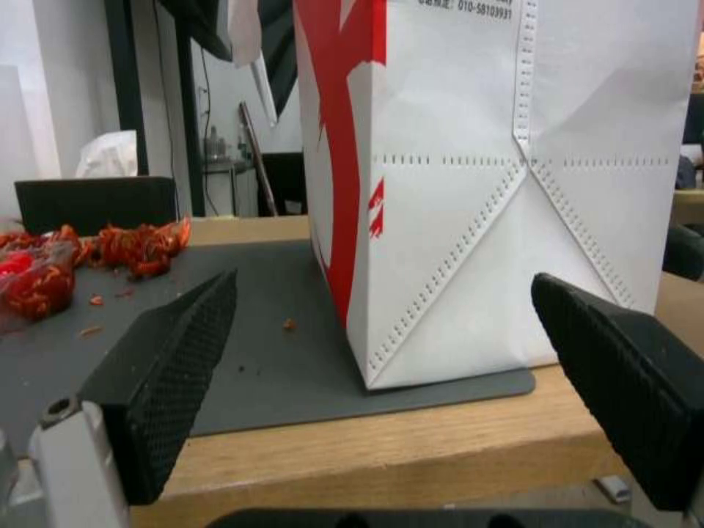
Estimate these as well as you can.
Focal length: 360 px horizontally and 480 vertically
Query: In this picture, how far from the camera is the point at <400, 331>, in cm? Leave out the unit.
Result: 19.6
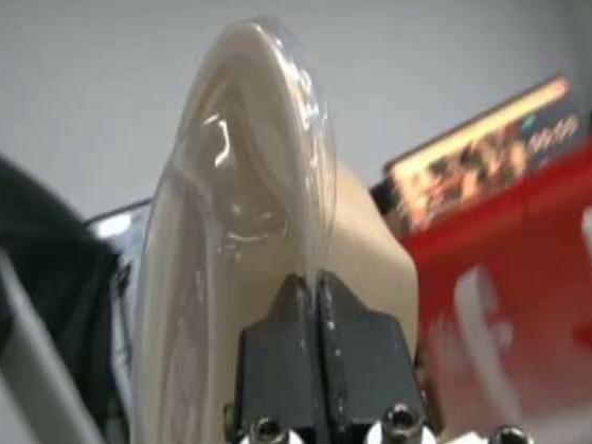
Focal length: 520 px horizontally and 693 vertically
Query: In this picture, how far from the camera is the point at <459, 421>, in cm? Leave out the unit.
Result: 40.5
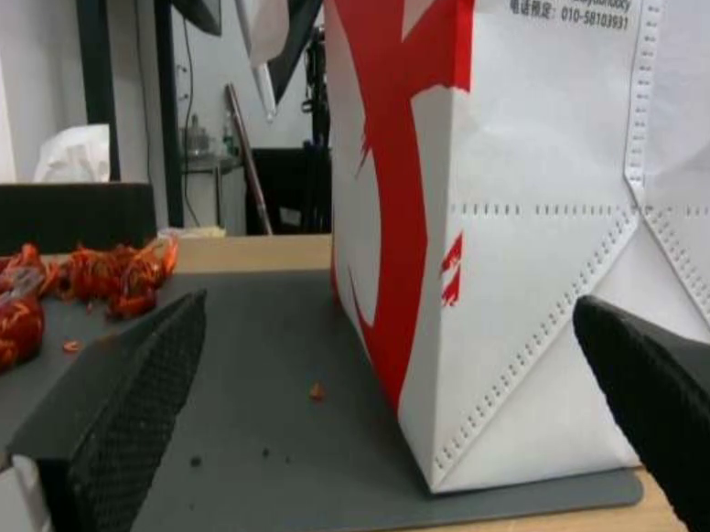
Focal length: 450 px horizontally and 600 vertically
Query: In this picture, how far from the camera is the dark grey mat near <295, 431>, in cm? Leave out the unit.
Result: 24.3
